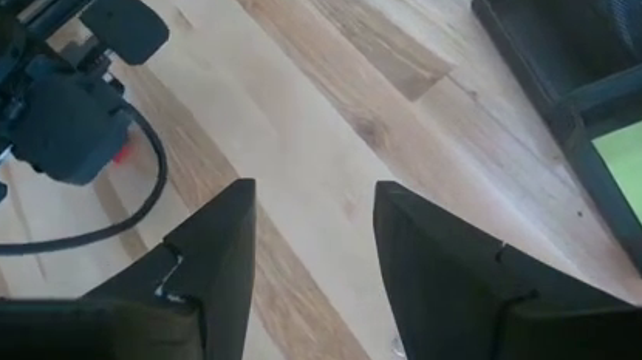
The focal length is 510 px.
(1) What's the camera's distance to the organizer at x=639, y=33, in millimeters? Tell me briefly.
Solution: Its depth is about 279 millimeters.
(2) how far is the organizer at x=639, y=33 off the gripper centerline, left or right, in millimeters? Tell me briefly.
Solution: About 197 millimeters right.
